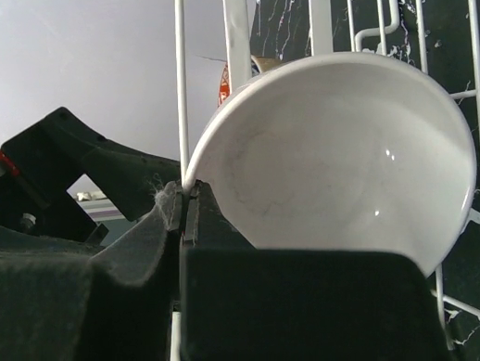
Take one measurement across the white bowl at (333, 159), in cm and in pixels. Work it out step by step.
Actual size ≈ 10.9 cm
Opposite edges: (204, 132), (476, 177)
Apparent size = √((476 − 204)² + (177 − 132)²) = 276 px
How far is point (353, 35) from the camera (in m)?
0.30
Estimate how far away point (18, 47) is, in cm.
54.9
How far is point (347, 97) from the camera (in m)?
0.17
